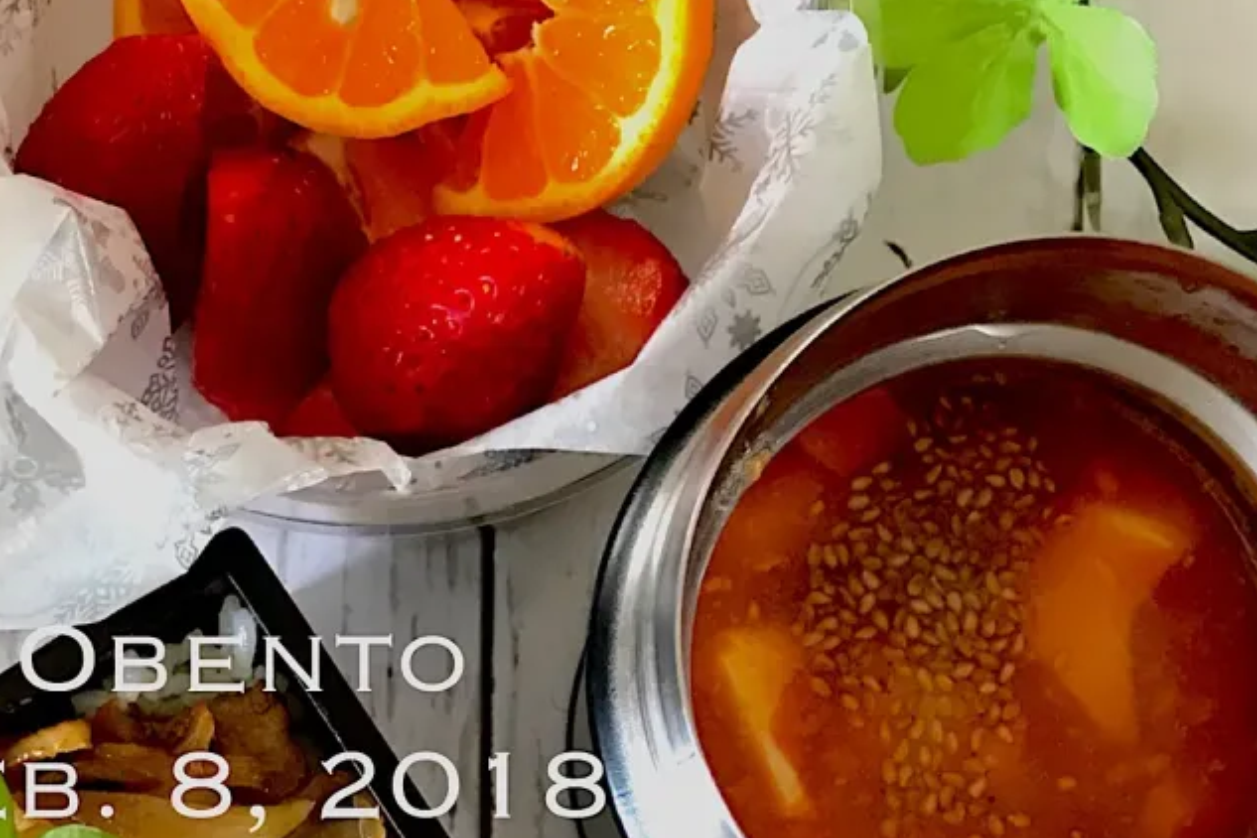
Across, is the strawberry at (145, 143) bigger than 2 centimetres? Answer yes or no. Yes.
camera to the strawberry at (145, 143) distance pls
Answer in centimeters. The range from the camera to the strawberry at (145, 143) is 37.4 centimetres.
